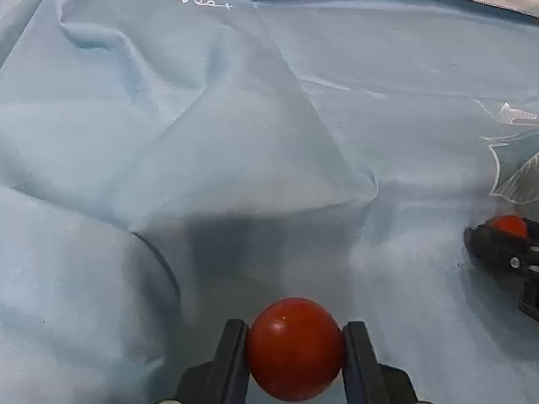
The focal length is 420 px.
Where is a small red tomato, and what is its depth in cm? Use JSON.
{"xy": [293, 359], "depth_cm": 11.0}
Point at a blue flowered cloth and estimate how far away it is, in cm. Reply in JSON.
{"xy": [233, 125], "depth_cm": 18.8}
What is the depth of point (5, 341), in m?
0.123
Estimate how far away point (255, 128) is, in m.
0.189
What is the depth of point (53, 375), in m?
0.119
